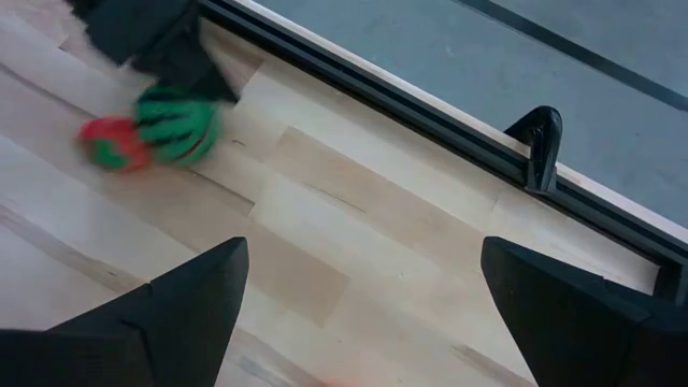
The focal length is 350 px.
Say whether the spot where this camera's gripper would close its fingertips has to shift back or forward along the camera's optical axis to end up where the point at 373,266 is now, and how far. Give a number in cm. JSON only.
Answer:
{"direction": "forward", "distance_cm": 17.3}

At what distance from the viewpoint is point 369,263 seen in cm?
28.2

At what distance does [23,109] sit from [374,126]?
0.303 meters

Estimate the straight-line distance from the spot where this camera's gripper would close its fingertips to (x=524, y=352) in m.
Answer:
0.048

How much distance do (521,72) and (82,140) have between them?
1.509 meters

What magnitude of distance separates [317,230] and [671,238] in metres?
0.293

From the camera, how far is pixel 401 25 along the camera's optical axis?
1.412m

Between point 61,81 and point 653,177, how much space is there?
172.3 cm

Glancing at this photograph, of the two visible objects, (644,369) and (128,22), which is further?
(128,22)

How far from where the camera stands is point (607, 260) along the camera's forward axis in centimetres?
29.7

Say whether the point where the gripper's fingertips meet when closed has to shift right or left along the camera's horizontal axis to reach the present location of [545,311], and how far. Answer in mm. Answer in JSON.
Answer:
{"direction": "right", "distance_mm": 38}

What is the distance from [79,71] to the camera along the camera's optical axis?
31.0 cm

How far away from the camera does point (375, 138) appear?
1.026ft

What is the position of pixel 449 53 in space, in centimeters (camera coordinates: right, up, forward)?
(42.6, 55.6, 139.2)

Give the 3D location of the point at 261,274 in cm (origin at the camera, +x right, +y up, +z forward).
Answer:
(-6.4, -6.4, 27.4)

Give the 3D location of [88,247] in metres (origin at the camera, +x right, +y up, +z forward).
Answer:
(-0.198, -0.043, 0.270)

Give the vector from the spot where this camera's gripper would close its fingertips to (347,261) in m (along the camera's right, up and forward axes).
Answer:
(-0.007, -0.037, 0.172)

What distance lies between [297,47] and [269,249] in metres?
0.180

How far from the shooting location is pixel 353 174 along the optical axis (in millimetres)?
302

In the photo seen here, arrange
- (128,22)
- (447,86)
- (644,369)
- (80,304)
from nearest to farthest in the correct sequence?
1. (644,369)
2. (128,22)
3. (80,304)
4. (447,86)

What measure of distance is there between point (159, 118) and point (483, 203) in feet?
0.884

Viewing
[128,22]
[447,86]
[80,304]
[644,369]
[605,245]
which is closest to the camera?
[644,369]

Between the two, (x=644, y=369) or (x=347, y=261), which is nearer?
(x=644, y=369)

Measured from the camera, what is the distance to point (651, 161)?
4.320ft

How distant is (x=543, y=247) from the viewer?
29.6 centimetres

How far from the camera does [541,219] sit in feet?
0.994

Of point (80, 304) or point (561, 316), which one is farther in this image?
point (80, 304)
